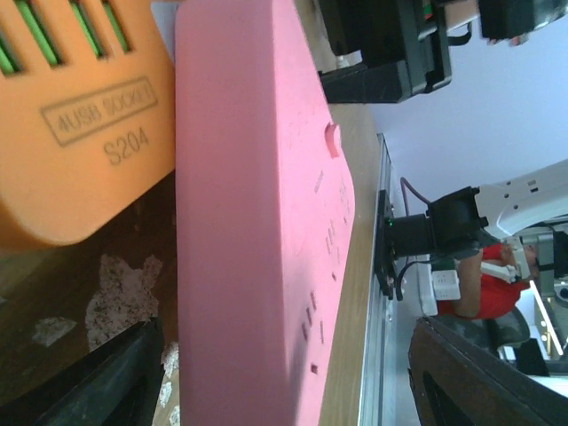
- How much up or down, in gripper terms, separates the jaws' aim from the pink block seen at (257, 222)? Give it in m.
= up by 0.035
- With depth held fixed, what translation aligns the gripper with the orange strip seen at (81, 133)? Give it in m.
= left by 0.038, up by 0.058
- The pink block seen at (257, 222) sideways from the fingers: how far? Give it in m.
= left by 0.007
